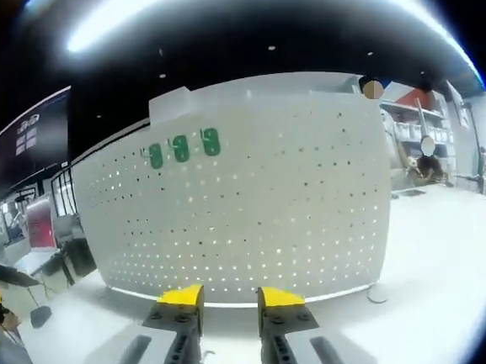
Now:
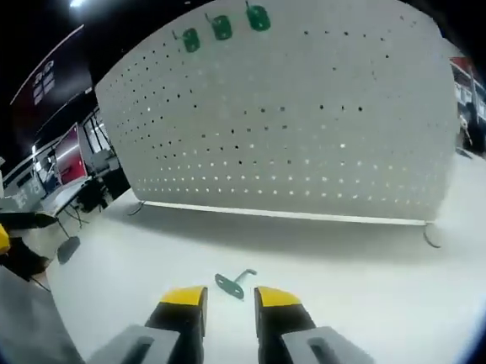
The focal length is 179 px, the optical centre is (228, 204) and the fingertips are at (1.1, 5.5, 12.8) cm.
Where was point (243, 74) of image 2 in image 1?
[199, 189]
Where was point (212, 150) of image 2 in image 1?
[177, 245]
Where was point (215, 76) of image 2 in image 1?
[175, 191]
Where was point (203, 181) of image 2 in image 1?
[171, 270]
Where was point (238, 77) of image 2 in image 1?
[195, 192]
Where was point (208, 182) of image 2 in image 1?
[175, 271]
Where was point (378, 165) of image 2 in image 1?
[325, 253]
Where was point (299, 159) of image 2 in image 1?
[256, 250]
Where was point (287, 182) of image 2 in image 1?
[247, 270]
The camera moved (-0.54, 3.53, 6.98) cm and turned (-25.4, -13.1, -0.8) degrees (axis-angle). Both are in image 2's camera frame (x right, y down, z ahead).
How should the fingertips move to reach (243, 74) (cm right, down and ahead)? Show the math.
Match in image 1: (199, 189)
Lens distortion: too large to triangulate
Depth ≈ 18.7 cm
Right of the camera ≈ 1.9 cm
Down from the camera ≈ -17.0 cm
Offset = (right, down, depth) - fingertips = (1.9, -17.0, 18.7) - (1.1, 5.5, 12.8) = (0.8, -22.5, 5.9) cm
Between the fingers? no
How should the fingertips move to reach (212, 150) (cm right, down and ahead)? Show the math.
Match in image 1: (177, 245)
Lens distortion: too large to triangulate
Depth ≈ 28.0 cm
Right of the camera ≈ -2.5 cm
Down from the camera ≈ -8.8 cm
Offset = (right, down, depth) - fingertips = (-2.5, -8.8, 28.0) - (1.1, 5.5, 12.8) = (-3.6, -14.3, 15.2) cm
Between the fingers? no
